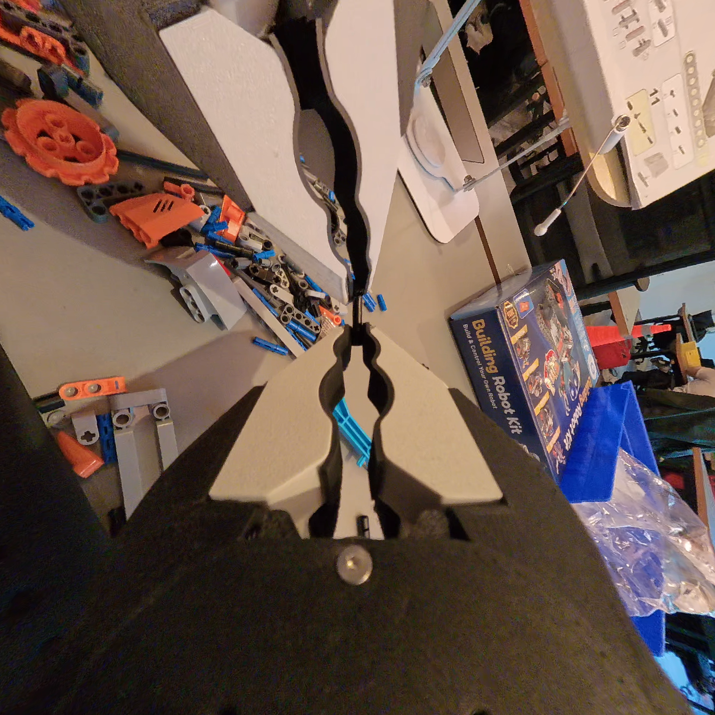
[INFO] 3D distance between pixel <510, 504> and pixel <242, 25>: 14.5 cm
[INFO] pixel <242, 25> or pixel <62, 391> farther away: pixel <62, 391>
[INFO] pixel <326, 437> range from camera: 7.7 cm
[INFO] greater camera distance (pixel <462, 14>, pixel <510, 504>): pixel <462, 14>
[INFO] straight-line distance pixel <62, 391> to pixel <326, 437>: 13.6 cm
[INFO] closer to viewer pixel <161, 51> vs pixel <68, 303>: pixel <161, 51>
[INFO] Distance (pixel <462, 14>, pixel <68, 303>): 42.6 cm
